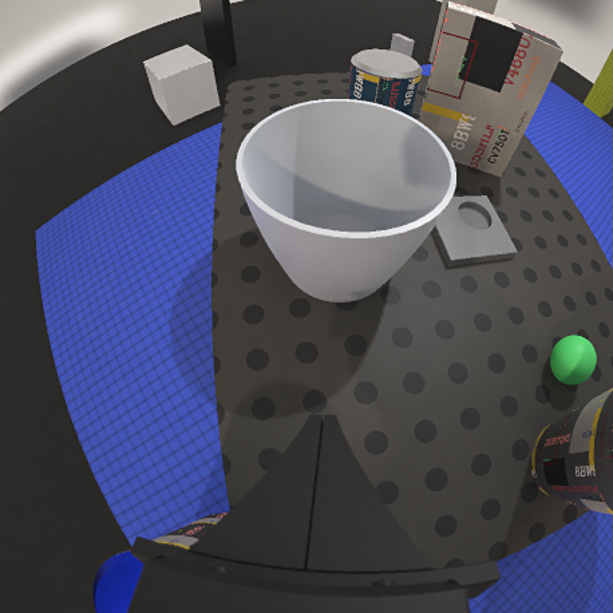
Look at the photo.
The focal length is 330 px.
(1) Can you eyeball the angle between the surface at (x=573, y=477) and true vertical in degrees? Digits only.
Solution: 7
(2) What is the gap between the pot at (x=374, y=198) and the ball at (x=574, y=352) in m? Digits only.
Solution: 0.149
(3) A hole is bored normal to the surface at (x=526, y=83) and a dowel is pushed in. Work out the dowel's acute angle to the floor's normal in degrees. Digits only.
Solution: 90
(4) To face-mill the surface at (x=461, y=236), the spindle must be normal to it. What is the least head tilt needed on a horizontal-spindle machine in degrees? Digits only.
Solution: 90
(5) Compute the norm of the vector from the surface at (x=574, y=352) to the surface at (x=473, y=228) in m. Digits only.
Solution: 0.152
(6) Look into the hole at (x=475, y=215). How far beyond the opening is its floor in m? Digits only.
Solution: 0.008
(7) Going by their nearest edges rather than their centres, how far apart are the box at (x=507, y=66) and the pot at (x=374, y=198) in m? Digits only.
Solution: 0.113
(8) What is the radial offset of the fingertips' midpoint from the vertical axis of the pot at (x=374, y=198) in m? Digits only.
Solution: 0.158
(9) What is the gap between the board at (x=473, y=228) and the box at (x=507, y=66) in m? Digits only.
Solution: 0.056
